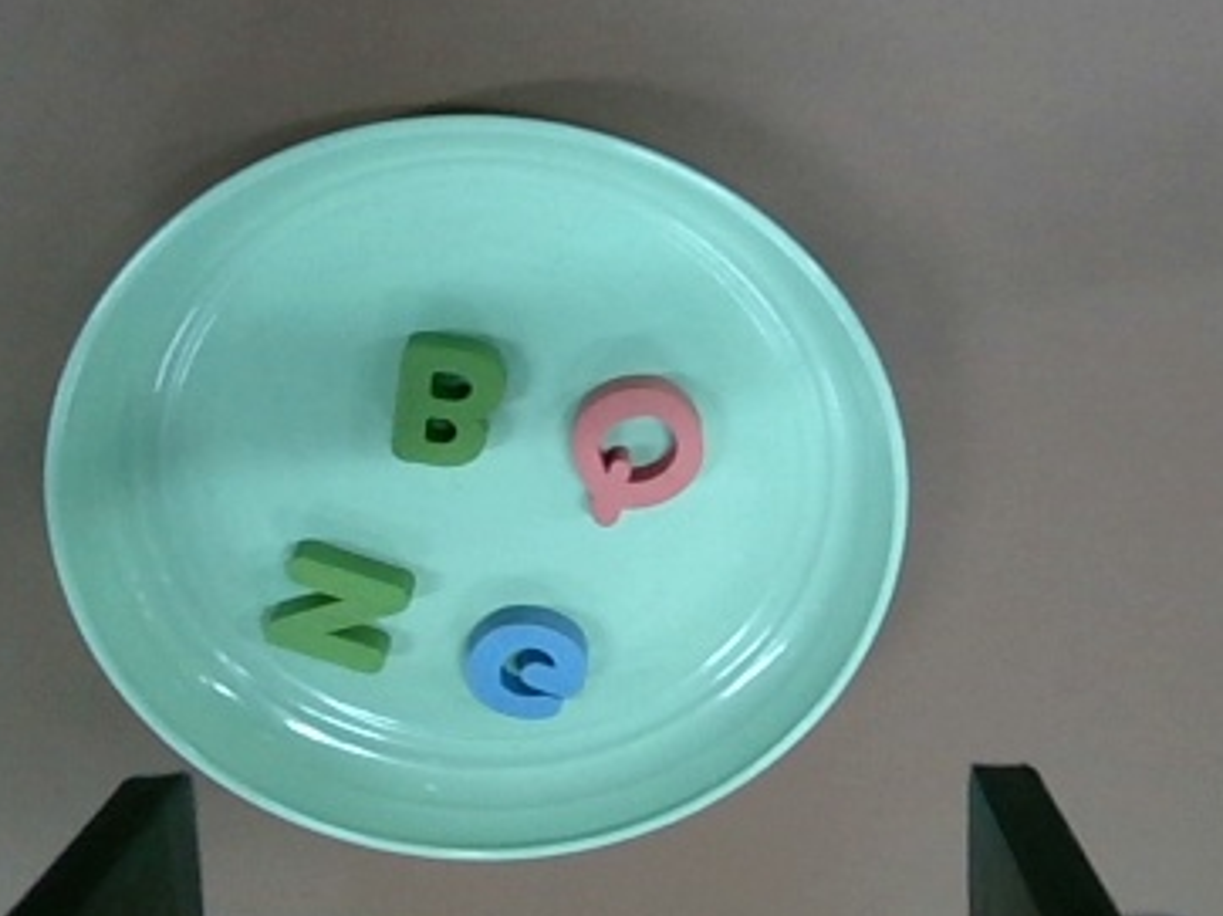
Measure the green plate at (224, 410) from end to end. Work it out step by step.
True size ≈ 19.6 cm
Opposite edges: (48, 486), (907, 486)
Size in pixels = 907 − 48 = 859 px
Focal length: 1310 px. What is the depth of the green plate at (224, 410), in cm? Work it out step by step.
Distance from the camera = focal length × true size / size in pixels = 1310 × 19.6 / 859 = 29.9 cm
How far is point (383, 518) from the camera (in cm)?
32.7
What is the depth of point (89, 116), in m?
0.288
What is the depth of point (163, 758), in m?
0.356
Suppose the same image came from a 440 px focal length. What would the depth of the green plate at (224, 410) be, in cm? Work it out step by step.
Distance from the camera = focal length × true size / size in pixels = 440 × 19.6 / 859 = 10.0 cm
